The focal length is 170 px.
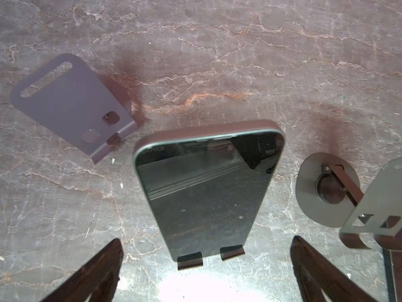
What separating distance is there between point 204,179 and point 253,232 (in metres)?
0.15

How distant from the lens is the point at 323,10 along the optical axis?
24.4cm

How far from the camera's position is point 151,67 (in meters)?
0.22

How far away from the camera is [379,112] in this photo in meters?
0.23

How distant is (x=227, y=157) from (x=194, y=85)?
165 millimetres

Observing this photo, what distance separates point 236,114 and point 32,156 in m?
0.24

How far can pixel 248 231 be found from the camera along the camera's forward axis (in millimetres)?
145

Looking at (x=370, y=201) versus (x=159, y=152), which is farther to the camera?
(x=370, y=201)

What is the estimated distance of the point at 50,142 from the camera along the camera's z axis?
0.675ft

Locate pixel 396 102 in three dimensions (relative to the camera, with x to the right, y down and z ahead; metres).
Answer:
(0.274, -0.063, 0.227)

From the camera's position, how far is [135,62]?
22.3 centimetres

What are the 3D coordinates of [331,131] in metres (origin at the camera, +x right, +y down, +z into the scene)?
(0.173, -0.024, 0.219)

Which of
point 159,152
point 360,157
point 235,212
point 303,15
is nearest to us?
point 159,152

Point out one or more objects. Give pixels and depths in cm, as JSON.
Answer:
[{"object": "phone stand", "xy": [190, 258], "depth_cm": 16.7}]

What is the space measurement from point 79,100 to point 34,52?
0.465ft

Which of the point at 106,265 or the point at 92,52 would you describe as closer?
the point at 106,265

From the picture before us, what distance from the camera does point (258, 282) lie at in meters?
0.19

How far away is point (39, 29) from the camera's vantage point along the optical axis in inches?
8.83
